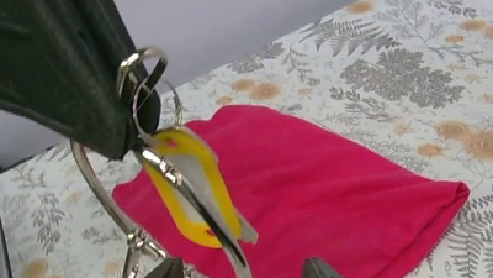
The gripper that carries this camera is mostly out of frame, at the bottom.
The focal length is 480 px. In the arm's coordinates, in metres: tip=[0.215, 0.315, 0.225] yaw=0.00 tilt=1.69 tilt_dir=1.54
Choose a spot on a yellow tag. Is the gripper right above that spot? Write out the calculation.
Yellow tag: at (176, 143)
Spot straight below the gripper: (243, 268)
Offset right in the picture ≈ -0.008 m
Offset up in the picture ≈ 0.009 m
Picture right, in the arm's axes = (cos(yaw), sin(yaw)) = (cos(0.00), sin(0.00)) = (1.000, 0.000)
Picture up, in the arm's axes = (-sin(yaw), cos(yaw)) = (0.000, 1.000)
Move = offset right · picture right + offset up · picture up = -0.008 · (1.000, 0.000) + 0.009 · (0.000, 1.000) = (-0.008, 0.009) m
New position = tip + move = (0.215, 0.315) + (-0.008, 0.009) = (0.207, 0.324) m
Distance to move = √((-0.008)² + 0.009²) = 0.012 m
Lined up (within 0.02 m)? 0.012 < 0.02, so yes
